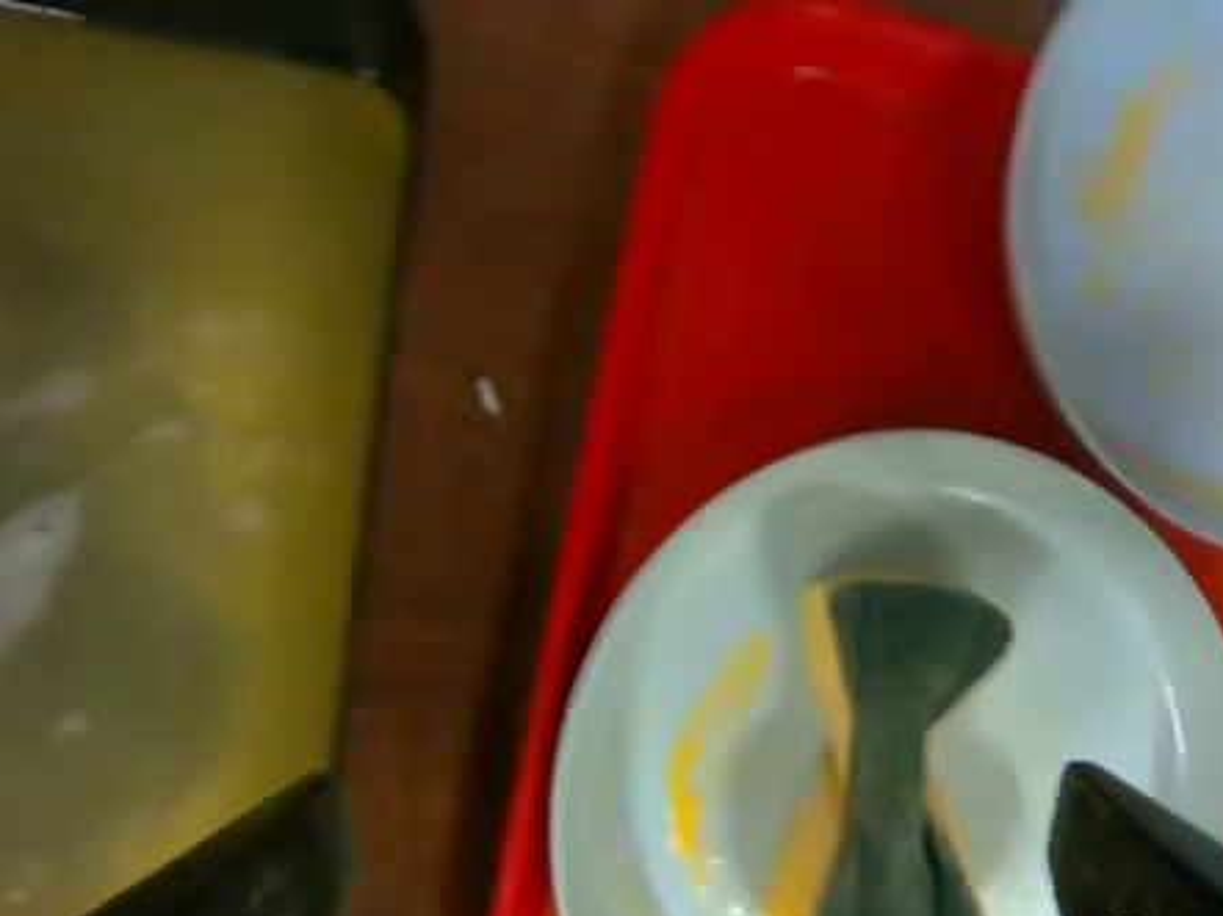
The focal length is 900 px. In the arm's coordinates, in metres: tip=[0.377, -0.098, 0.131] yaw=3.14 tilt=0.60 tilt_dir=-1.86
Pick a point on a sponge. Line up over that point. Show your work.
Sponge: at (886, 776)
Spot straight below the gripper: (603, 697)
Offset right in the image ≈ 0.067 m
Offset up in the image ≈ -0.018 m
Image right, in the arm's axes = (cos(yaw), sin(yaw)) = (cos(3.14), sin(3.14)) = (-1.000, 0.002)
Image up, in the arm's axes = (-sin(yaw), cos(yaw)) = (-0.002, -1.000)
Move = offset right * image right + offset up * image up = 0.067 * (-1.000, 0.002) + (-0.018) * (-0.002, -1.000) = (-0.067, 0.018) m
New position = tip + move = (0.377, -0.098) + (-0.067, 0.018) = (0.310, -0.080) m
Length of the move = sqrt((-0.067)^2 + 0.018^2) = 0.069 m
Lined up already (within 0.02 m)? 0.069 >= 0.02, so no
